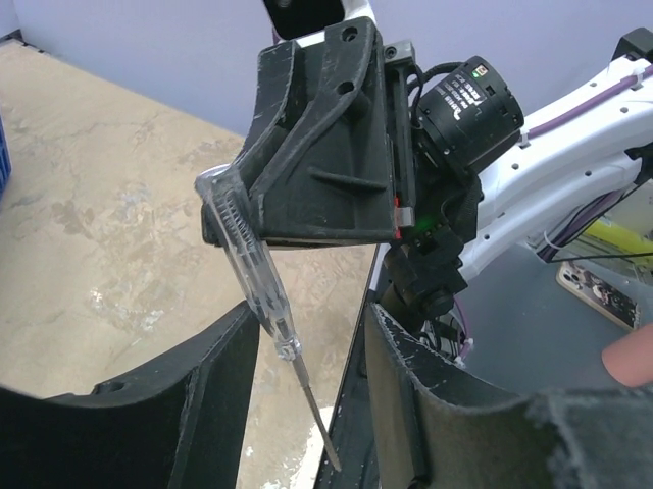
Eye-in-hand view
[request] What depth would a depth sensor at the camera report for pixel [255, 143]? Tell me briefly.
[reply] Pixel [255, 143] has a depth from the camera of 150 mm.
[request] Let me check the distance from pixel [393, 139] to pixel [479, 293]. Tell me briefly.
[reply] The distance separating pixel [393, 139] and pixel [479, 293] is roughly 473 mm.
[request] camera to pixel [386, 302] distance pls
Tell me briefly.
[reply] Seen from the camera, pixel [386, 302] lies at a depth of 498 mm.
[request] Is pixel [41, 205] further away from the camera than pixel [393, 139]? (Y/N)
[reply] Y.
[request] What's the distance from my viewpoint to pixel [479, 293]? Tell me briefly.
[reply] Measured from the camera, pixel [479, 293] is 606 mm away.
[request] Give me the range from the camera to pixel [590, 26]. Tell me briefly.
[reply] From the lens, pixel [590, 26] is about 504 mm away.
